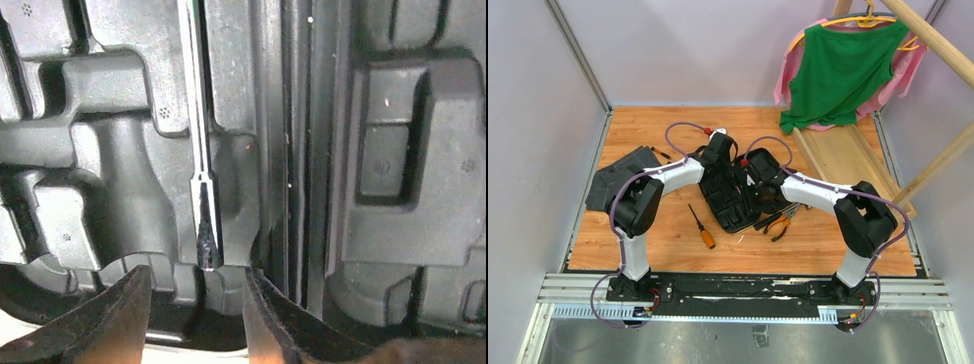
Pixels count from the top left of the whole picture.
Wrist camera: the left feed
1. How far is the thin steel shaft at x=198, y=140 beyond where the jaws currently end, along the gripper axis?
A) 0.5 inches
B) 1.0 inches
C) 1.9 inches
A
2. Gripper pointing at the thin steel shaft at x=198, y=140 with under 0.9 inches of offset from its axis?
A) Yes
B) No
B
